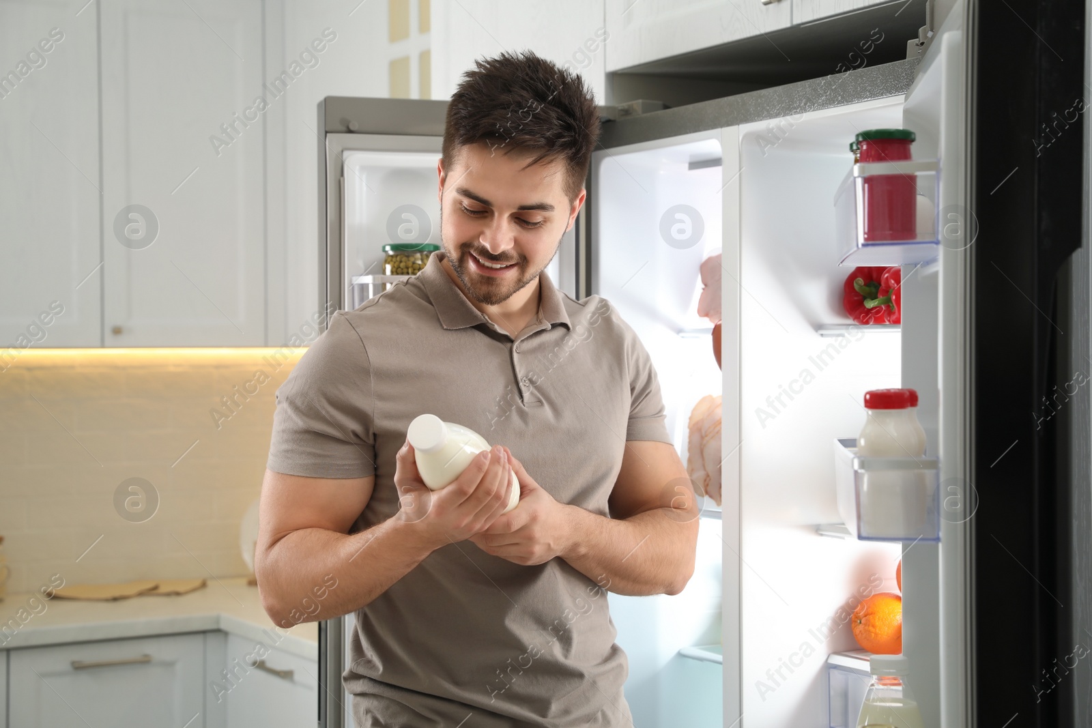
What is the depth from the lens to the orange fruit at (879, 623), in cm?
151.1
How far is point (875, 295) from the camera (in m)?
1.543
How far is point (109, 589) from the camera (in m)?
2.520
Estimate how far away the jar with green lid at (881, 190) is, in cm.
102.1
